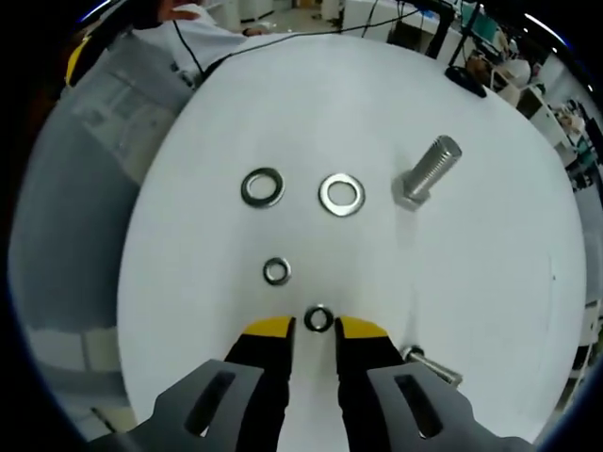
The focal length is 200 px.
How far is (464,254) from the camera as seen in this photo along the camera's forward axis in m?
0.132

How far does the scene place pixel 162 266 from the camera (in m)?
0.130

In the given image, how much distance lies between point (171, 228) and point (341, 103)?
20.4 cm

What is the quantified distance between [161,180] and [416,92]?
326 mm

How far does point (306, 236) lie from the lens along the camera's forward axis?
5.41 inches

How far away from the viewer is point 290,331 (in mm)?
86

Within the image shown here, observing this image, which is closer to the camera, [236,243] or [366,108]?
[236,243]

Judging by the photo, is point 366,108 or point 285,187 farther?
point 366,108

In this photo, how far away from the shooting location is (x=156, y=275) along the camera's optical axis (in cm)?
12.8

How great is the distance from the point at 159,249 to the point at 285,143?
14.3cm

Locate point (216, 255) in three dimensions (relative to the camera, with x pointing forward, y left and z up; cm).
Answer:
(13.4, 6.7, -1.9)

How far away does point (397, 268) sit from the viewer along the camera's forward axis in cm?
13.0

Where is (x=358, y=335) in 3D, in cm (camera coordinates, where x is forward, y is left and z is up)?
(8.0, -2.3, -4.8)

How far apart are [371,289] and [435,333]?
0.068m

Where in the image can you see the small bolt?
(430, 365)

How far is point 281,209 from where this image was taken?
0.143 metres

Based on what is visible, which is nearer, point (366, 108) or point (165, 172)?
point (165, 172)

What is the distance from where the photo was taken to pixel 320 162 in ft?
0.509
